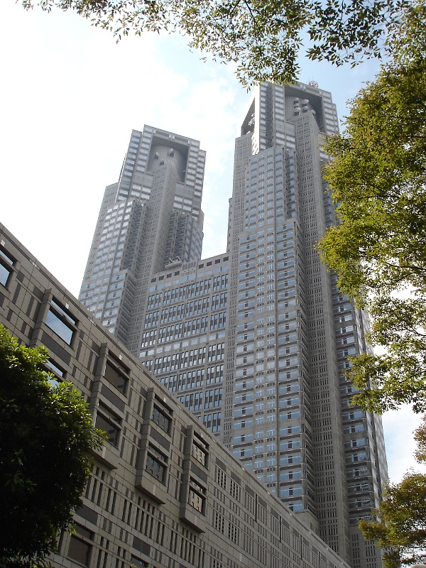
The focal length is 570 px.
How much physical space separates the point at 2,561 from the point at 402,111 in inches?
784

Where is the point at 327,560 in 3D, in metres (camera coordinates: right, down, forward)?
(16.09, 38.81, 79.44)

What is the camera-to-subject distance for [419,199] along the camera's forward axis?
20875mm

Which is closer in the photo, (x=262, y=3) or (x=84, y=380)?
(x=262, y=3)

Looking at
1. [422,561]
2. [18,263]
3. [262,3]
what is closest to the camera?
[262,3]

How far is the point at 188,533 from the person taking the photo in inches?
2036

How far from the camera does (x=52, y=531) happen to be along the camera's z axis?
18391 millimetres

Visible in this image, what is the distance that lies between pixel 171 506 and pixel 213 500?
726 cm

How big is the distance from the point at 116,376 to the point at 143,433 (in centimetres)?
553

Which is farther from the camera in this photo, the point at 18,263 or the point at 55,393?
the point at 18,263

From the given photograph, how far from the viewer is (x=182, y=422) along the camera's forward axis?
56188 mm

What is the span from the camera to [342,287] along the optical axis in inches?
938

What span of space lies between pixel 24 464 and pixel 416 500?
79.8 ft

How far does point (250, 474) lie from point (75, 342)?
3156cm

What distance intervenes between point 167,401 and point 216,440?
33.9 ft

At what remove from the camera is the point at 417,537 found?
31.9m

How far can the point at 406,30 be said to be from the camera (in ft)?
62.3

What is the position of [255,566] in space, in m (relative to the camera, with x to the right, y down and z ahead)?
(4.53, 30.34, 60.69)

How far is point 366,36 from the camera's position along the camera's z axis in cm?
1778

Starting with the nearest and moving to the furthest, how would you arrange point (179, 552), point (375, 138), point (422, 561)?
1. point (375, 138)
2. point (422, 561)
3. point (179, 552)

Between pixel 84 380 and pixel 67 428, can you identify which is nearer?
pixel 67 428

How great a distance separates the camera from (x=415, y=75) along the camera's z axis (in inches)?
805

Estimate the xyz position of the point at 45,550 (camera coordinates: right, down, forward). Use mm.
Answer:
(-5378, 8574, 18203)
